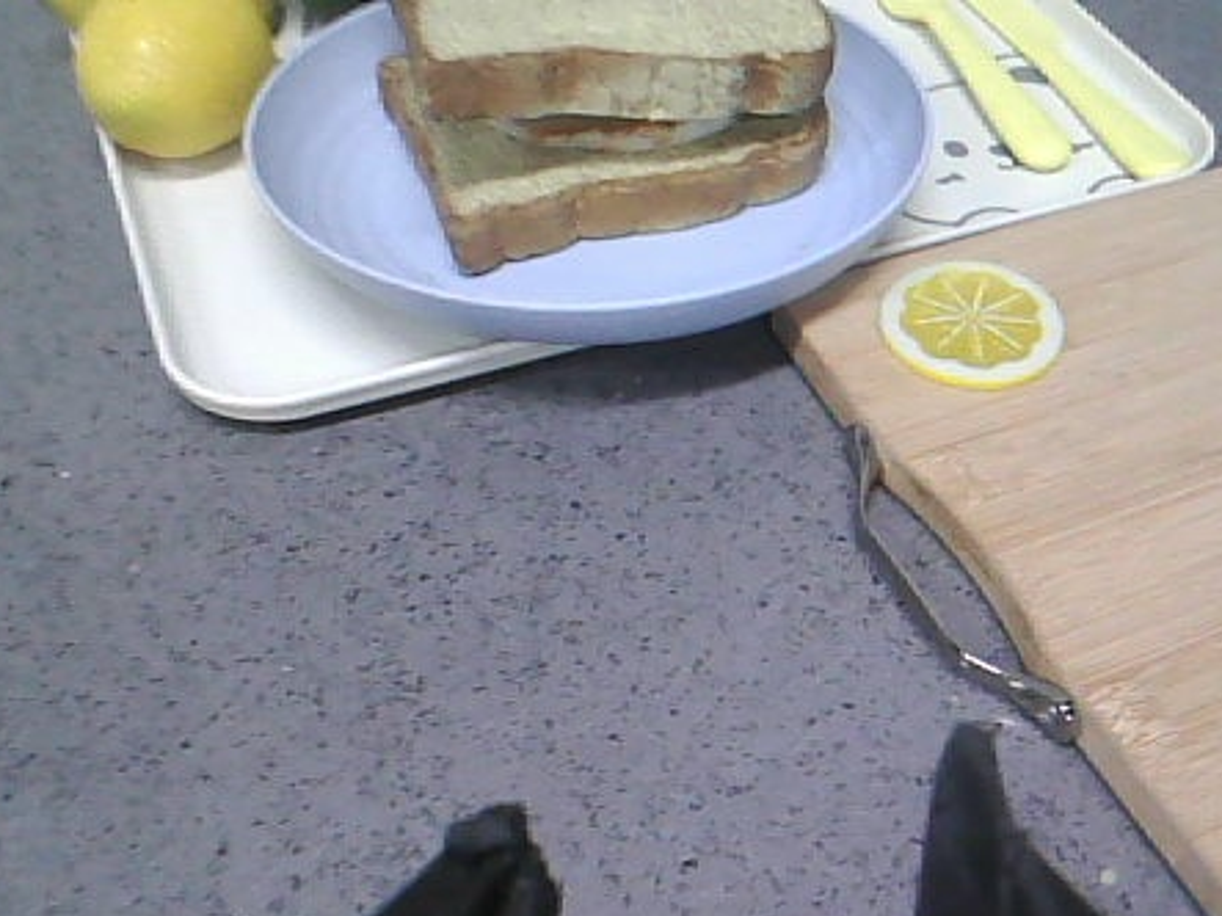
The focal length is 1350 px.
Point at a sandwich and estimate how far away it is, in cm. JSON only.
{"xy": [558, 122], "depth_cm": 43.6}
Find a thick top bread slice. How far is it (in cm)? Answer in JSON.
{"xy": [492, 56], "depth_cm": 39.5}
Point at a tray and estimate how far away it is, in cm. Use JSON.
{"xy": [266, 337], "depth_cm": 42.7}
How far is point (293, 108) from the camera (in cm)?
46.1
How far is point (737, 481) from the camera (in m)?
0.401
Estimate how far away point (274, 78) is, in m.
0.458
